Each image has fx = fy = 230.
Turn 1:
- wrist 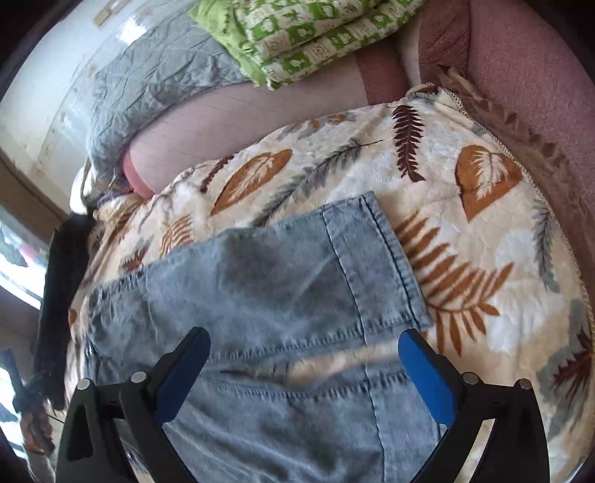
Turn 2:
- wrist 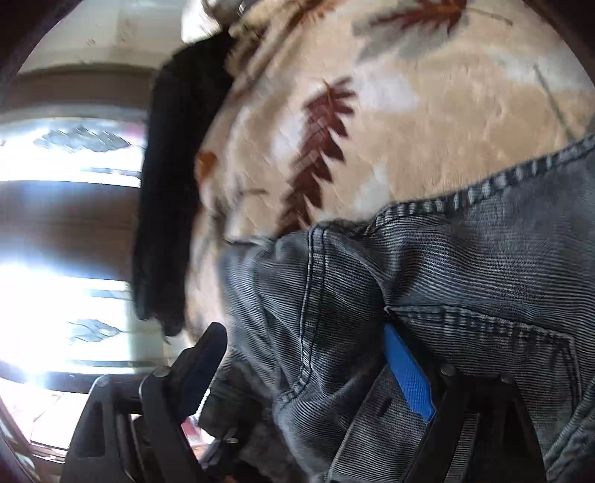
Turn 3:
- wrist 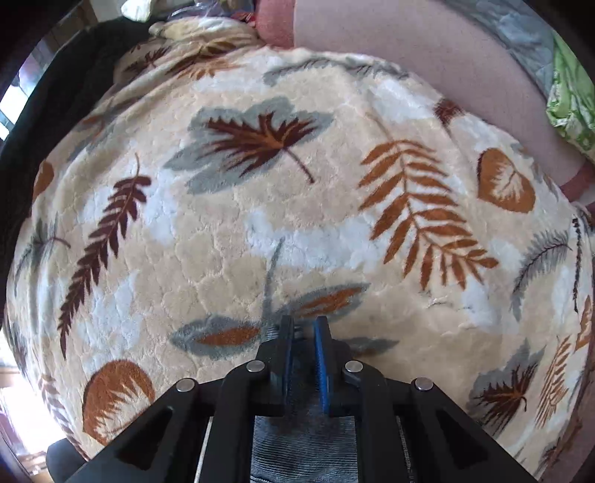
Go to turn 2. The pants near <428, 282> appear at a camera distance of 9 centimetres.
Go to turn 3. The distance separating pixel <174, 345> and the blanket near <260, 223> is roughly 12 centimetres.
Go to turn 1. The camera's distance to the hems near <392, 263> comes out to 21 centimetres.
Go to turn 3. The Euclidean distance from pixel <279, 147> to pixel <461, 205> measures 18 centimetres.
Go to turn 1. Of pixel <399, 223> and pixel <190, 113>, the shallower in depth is pixel <399, 223>.
